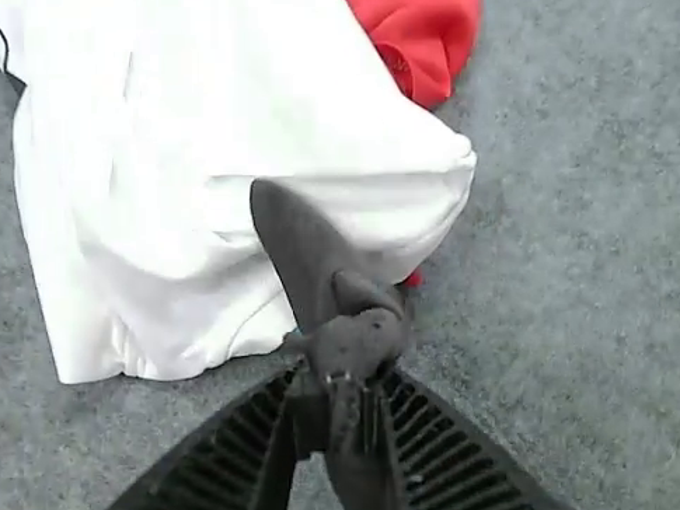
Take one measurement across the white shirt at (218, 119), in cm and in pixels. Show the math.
Physical size ≈ 16.6 cm
Edge pixels: (14, 174), (389, 74)
Apparent size = sqrt((389 - 14)^2 + (174 - 74)^2) = 388 px
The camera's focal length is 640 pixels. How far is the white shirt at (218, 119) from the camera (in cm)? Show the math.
Depth = focal length * physical size / apparent size = 640 * 16.6 / 388 = 27.4 cm
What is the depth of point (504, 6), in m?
0.35
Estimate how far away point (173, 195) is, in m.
0.26
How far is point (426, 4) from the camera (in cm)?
29.9
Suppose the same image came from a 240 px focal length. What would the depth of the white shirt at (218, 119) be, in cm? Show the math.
Depth = focal length * physical size / apparent size = 240 * 16.6 / 388 = 10.3 cm
